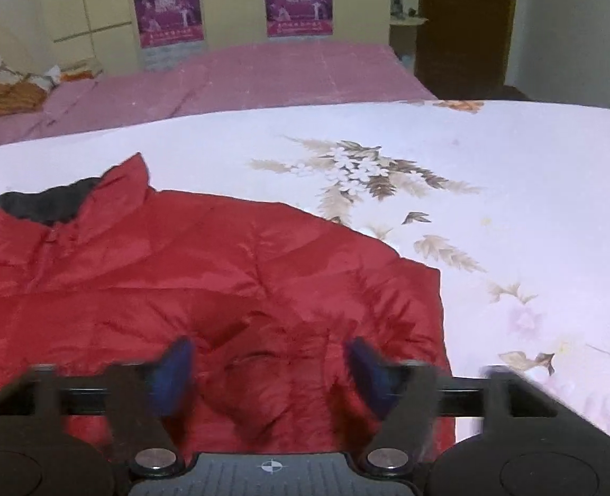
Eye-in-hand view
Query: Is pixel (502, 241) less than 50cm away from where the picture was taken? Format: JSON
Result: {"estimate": true}
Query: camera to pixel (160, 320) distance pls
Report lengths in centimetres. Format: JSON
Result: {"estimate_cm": 21.8}
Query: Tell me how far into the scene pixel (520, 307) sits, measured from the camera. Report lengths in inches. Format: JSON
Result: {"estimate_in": 9.3}
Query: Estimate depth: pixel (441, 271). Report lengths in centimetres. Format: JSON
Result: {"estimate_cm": 26.1}
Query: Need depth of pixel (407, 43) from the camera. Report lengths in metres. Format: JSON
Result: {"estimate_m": 2.403}
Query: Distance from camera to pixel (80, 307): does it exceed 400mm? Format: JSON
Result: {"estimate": false}
